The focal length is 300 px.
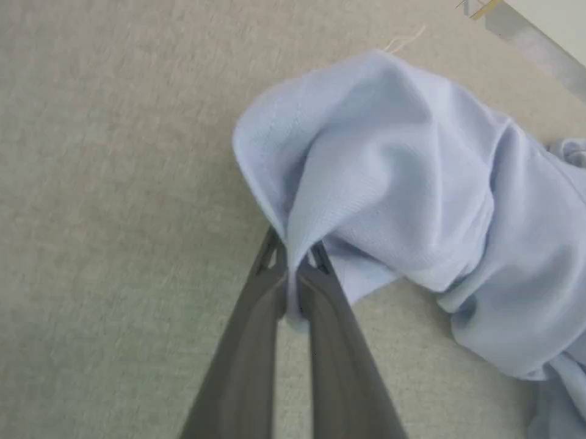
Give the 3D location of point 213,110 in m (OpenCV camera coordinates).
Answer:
(-0.040, -0.055, 0.147)

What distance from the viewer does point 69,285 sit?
11.6cm

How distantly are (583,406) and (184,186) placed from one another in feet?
0.84

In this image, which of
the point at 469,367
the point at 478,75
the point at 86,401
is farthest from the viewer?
the point at 478,75

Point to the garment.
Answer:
(411, 200)

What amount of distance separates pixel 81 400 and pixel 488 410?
9.02 inches

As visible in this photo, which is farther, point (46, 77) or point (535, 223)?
point (535, 223)

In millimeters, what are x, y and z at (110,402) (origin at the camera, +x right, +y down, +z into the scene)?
(-74, 75, 118)

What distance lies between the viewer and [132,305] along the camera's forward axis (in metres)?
0.12

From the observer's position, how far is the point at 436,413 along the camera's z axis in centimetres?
17.6

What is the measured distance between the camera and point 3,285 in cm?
10.8

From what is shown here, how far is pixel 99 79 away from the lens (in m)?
0.13

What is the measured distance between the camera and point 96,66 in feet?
0.43

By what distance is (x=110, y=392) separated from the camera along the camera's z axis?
0.12 m

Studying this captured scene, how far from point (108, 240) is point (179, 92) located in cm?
7.7

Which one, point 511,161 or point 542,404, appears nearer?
point 511,161

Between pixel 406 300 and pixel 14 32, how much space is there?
24.0 centimetres

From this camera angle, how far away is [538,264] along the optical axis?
0.483 feet
